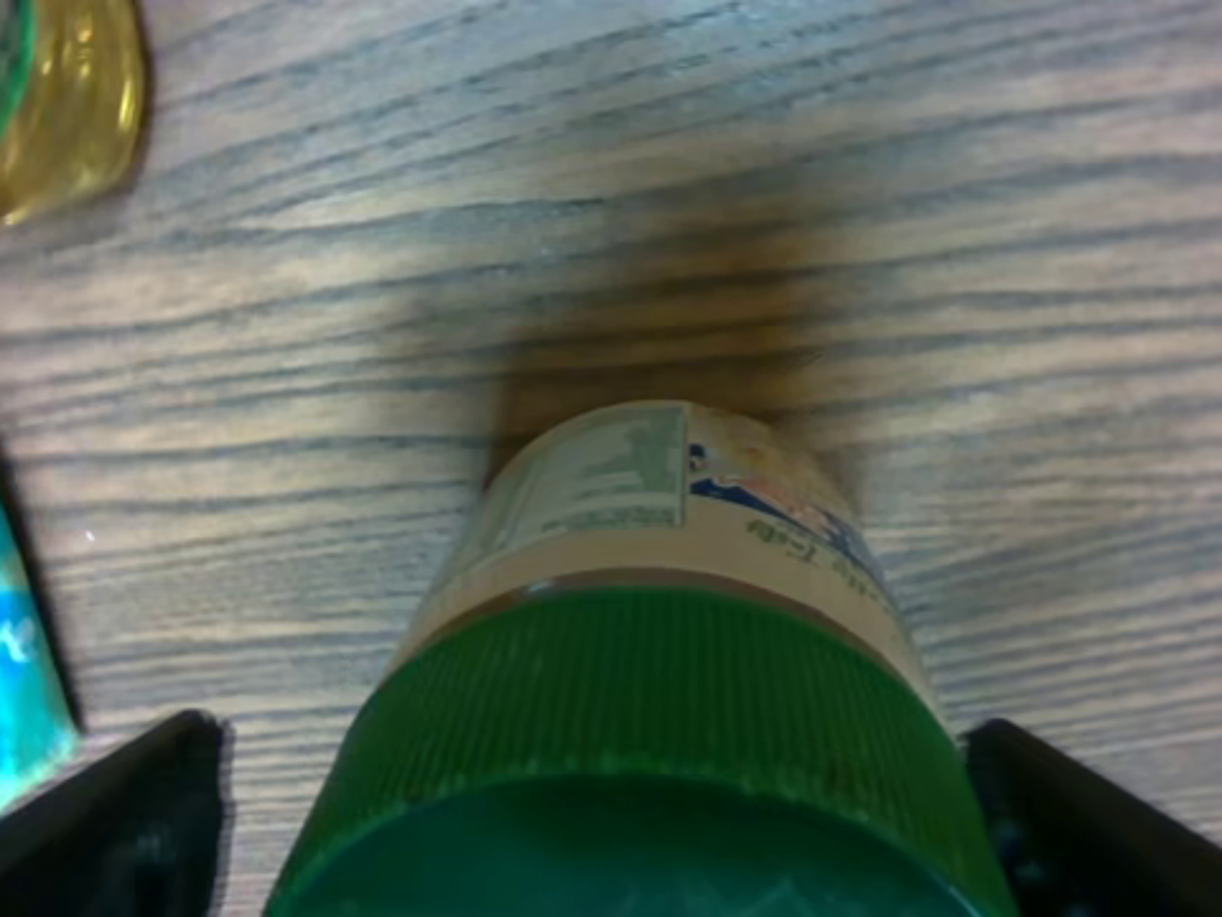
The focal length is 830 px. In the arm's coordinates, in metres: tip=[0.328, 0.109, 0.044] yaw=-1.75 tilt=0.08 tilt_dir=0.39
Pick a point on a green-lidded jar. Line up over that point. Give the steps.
Green-lidded jar: pixel (650, 742)
Going straight down, the gripper lands at: (629, 552)
Error right in the image ≈ 0.004 m
Error up in the image ≈ 0.027 m (measured in the arm's xy plane; from this camera angle, the point appears below the landing spot)
Image right, in the arm's axes = (cos(yaw), sin(yaw)) = (cos(-1.75), sin(-1.75)) = (-0.178, -0.984)
Image up, in the arm's axes = (-sin(yaw), cos(yaw)) = (0.984, -0.178)
Move = error right × image right + error up × image up = 0.004 × (-0.178, -0.984) + 0.027 × (0.984, -0.178) = (0.026, -0.009) m
Target = tip + move = (0.328, 0.109) + (0.026, -0.009) = (0.354, 0.100) m
Distance to move = √(0.026² + (-0.009)²) = 0.028 m
Lined up already (within 0.02 m)? 0.028 ≥ 0.02, so no
